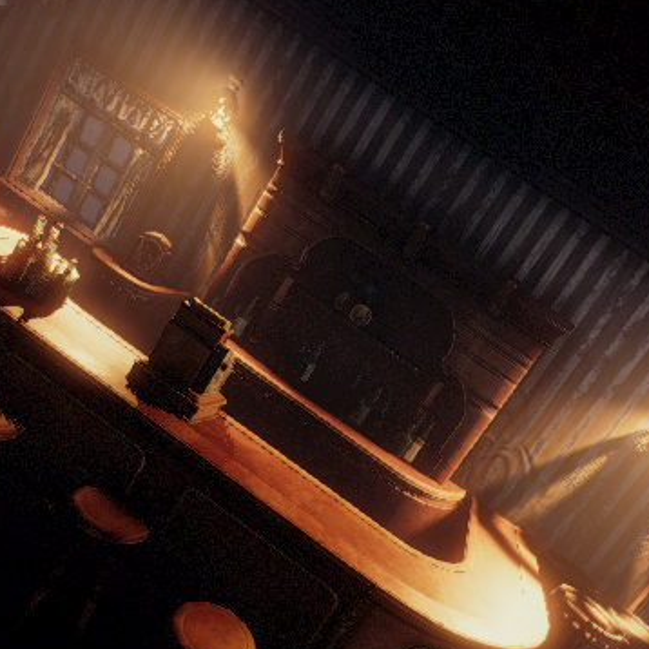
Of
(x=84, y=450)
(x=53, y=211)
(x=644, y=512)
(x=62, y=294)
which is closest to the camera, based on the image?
(x=84, y=450)

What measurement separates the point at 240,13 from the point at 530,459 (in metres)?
5.28

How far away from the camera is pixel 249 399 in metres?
5.39

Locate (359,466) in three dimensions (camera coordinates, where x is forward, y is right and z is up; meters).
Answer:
(5.07, 0.33, -1.30)

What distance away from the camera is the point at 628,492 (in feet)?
16.9

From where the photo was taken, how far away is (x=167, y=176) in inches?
260

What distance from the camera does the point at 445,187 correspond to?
5778 millimetres

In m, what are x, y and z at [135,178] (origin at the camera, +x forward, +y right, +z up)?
(6.66, -1.94, 1.46)

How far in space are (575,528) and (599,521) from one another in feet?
0.78

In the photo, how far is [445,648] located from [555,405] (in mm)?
3037

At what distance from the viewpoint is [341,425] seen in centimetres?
528

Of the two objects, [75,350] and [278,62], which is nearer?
[75,350]

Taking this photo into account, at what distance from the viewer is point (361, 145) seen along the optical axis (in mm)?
6024

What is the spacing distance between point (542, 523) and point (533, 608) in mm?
1782

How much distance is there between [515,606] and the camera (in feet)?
11.9

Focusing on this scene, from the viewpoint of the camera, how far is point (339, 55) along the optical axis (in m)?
6.02

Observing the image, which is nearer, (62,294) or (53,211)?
(62,294)

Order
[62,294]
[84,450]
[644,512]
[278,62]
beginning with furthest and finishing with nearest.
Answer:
[278,62]
[644,512]
[62,294]
[84,450]

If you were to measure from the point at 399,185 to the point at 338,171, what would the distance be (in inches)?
29.3

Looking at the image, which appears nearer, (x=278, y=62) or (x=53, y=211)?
(x=278, y=62)

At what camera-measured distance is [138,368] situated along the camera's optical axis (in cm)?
362

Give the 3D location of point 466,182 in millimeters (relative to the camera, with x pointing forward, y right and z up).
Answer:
(5720, 1392, 1323)

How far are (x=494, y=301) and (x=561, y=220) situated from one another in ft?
3.63
